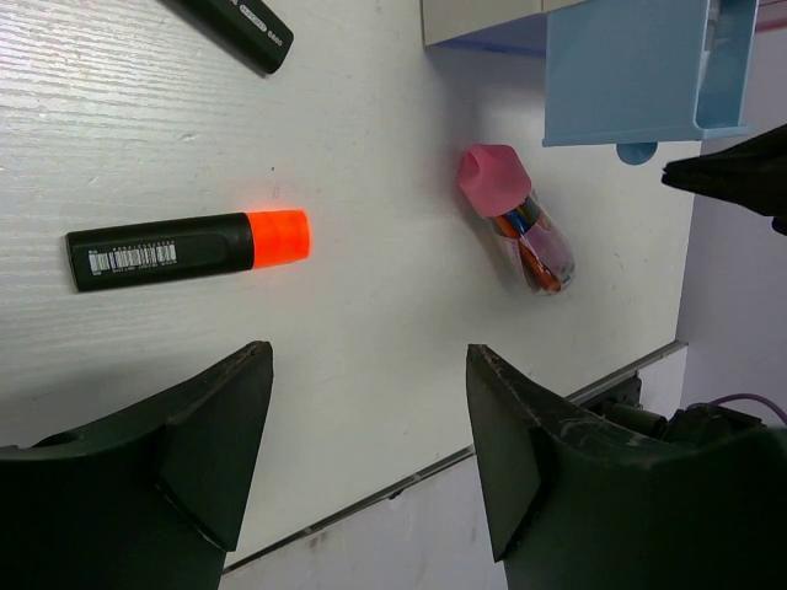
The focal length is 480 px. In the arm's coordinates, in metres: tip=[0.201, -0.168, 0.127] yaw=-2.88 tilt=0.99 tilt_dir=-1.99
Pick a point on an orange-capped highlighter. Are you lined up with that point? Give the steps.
Orange-capped highlighter: pixel (217, 245)
Going straight down, the gripper lands at: (207, 303)
Error right in the image ≈ 0.000 m
Error up in the image ≈ 0.029 m
Image right, in the arm's axes = (cos(yaw), sin(yaw)) = (cos(-2.88), sin(-2.88)) = (-0.966, -0.259)
Image up, in the arm's axes = (-sin(yaw), cos(yaw)) = (0.259, -0.966)
Move = error right × image right + error up × image up = 0.000 × (-0.966, -0.259) + 0.029 × (0.259, -0.966) = (0.008, -0.028) m
Target = tip + move = (0.201, -0.168) + (0.008, -0.028) = (0.209, -0.196) m
Length of the move = √(0.008² + (-0.028)²) = 0.029 m
Lined up (within 0.02 m)? 0.029 ≥ 0.02, so no
